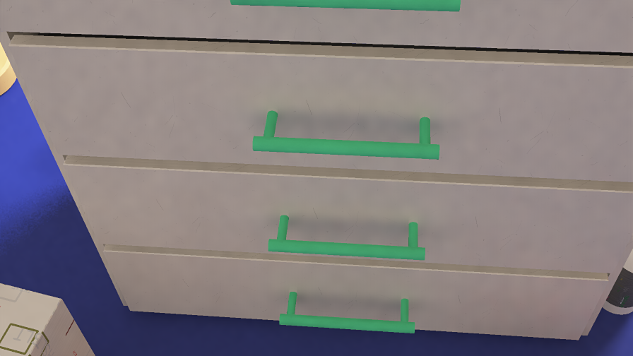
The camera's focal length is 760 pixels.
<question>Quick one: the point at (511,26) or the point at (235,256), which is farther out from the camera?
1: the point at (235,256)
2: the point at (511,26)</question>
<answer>1</answer>
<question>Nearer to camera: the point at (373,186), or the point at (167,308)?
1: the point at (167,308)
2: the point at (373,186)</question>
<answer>2</answer>
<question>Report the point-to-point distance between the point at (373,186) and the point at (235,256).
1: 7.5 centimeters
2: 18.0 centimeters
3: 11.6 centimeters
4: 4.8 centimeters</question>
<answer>2</answer>
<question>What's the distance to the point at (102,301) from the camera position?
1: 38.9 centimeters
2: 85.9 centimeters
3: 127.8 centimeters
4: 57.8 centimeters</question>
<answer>2</answer>
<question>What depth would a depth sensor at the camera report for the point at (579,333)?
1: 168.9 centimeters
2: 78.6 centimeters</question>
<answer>2</answer>
